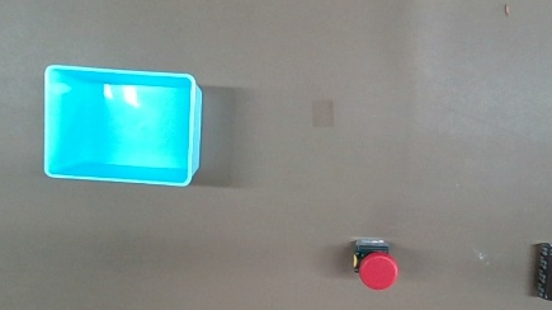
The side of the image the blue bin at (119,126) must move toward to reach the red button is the right.
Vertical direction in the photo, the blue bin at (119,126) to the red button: down.
